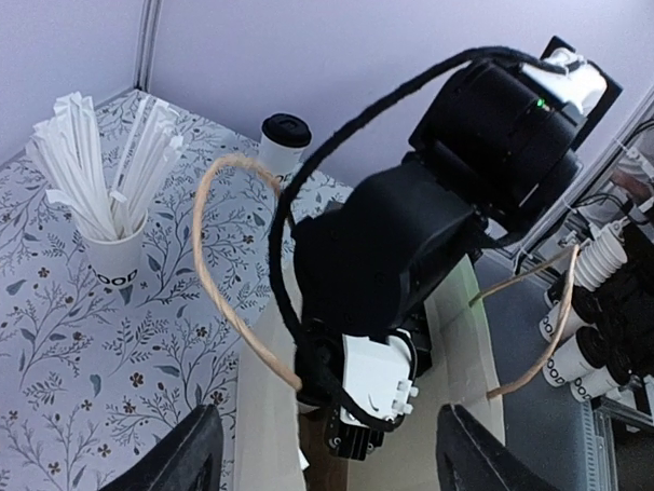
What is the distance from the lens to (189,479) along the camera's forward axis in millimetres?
70

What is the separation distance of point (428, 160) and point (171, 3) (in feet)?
2.579

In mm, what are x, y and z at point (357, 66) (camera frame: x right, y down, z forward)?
(60, -351, 662)

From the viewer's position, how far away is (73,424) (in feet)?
0.984

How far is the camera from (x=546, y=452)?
0.480m

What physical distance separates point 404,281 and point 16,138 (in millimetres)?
719

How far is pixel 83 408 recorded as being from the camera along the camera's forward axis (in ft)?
1.038

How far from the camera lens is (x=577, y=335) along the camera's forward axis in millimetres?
547

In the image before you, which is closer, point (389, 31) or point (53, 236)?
point (53, 236)

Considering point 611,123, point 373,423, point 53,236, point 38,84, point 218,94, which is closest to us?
point 373,423

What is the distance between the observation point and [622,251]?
0.605 metres

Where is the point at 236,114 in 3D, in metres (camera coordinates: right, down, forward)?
(-0.208, -0.300, 0.796)

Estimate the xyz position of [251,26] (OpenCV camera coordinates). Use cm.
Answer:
(-15.4, -44.8, 65.2)

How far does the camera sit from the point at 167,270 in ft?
1.568

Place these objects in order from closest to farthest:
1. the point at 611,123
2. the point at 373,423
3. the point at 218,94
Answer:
1. the point at 373,423
2. the point at 611,123
3. the point at 218,94

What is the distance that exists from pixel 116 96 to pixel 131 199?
52.3 centimetres

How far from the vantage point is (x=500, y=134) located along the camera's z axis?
0.526 feet

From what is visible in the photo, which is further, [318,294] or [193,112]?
[193,112]

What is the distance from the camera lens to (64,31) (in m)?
0.468

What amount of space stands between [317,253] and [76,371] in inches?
14.32

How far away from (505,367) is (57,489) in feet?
2.234

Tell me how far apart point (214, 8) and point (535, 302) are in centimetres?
96.2
